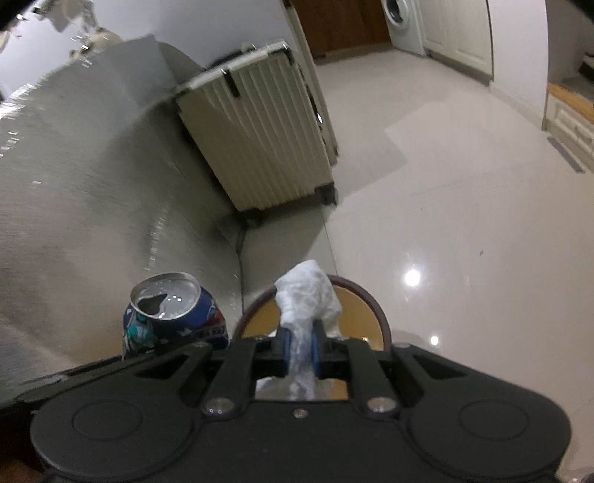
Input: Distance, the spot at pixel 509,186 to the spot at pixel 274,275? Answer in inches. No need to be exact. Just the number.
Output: 34
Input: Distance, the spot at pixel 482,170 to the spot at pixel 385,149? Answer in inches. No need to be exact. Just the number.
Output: 16
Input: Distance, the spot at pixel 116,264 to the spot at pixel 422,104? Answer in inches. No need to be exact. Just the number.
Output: 59
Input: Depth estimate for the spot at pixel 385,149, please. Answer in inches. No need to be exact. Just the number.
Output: 41
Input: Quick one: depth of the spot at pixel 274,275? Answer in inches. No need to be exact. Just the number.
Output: 32
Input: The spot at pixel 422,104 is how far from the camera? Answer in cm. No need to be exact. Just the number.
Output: 121
